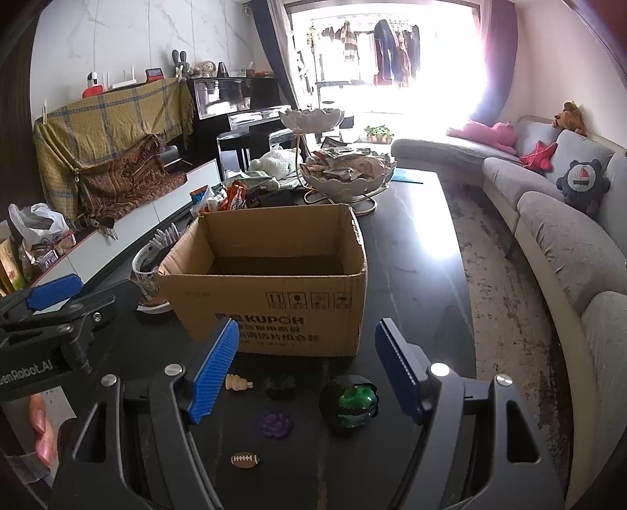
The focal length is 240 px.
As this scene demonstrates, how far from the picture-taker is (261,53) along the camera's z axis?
7.042 ft

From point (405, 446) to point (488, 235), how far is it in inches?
57.31

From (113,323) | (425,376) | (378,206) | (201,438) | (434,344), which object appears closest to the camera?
(425,376)

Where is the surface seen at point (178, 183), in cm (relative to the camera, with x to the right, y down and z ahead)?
(-85.5, -48.6, 139.4)

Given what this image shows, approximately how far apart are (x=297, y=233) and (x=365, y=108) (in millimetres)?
3802

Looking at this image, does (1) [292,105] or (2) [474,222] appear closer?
(2) [474,222]

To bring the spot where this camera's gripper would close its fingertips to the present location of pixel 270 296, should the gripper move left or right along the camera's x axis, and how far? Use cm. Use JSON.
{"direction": "left", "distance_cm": 3.6}

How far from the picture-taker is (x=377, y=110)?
3125 millimetres

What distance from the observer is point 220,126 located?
1548mm

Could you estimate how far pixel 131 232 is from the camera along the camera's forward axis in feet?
3.754

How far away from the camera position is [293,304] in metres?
0.238

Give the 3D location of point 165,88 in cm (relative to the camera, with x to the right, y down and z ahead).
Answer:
(-107.0, -126.7, 125.4)

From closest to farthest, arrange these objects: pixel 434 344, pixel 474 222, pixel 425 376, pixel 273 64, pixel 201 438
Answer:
pixel 425 376
pixel 201 438
pixel 434 344
pixel 474 222
pixel 273 64

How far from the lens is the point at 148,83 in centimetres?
112.2

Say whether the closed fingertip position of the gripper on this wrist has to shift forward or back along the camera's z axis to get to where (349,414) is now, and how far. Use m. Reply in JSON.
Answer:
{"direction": "forward", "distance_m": 0.066}

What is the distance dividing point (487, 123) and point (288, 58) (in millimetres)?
2332

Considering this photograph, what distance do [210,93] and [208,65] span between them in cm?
42.6

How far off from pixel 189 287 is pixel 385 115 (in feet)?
12.580

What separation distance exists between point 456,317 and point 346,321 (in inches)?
8.53

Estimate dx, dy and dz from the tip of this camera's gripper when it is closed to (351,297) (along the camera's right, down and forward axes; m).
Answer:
(0.042, 0.004, 0.098)

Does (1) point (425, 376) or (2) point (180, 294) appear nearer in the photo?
(1) point (425, 376)

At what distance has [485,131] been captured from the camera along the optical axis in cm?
153.7

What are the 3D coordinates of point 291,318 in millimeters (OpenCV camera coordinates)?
(-16, 67, 253)

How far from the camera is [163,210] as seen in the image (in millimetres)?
1345

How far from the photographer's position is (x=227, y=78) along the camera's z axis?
67.34 inches

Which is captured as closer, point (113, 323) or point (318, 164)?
point (113, 323)

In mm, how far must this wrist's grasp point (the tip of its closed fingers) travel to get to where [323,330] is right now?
142
